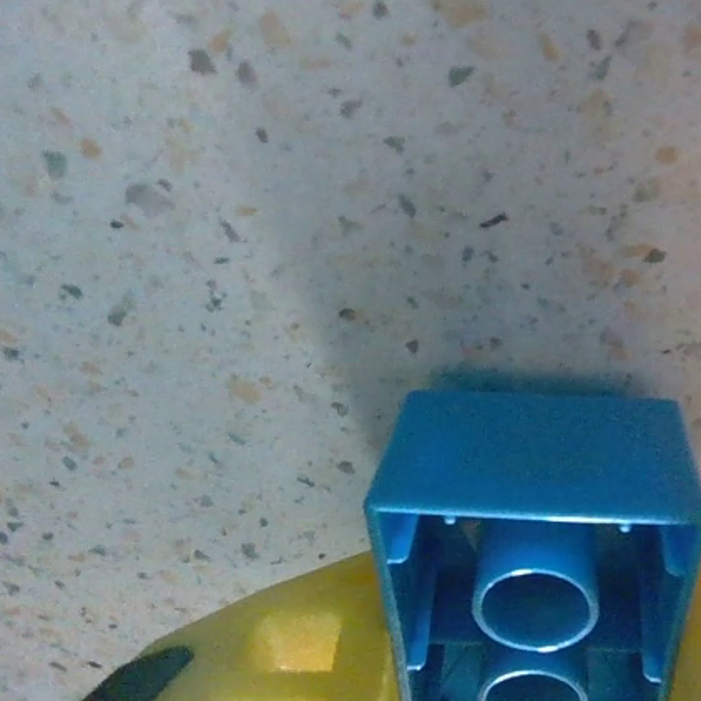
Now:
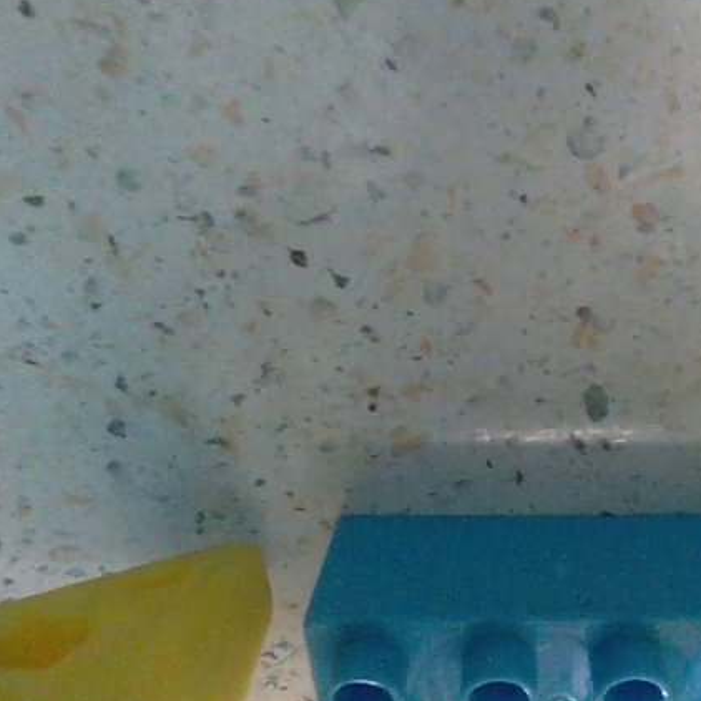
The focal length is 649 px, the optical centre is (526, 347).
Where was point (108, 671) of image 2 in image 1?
on the gripper
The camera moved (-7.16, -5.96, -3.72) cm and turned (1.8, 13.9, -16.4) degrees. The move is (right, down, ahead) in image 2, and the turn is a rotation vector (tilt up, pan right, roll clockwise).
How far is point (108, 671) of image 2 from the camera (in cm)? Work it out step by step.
Same point in image 1: it moves with the camera, so can't triangulate
Depth by eye ≈ 6.1 cm
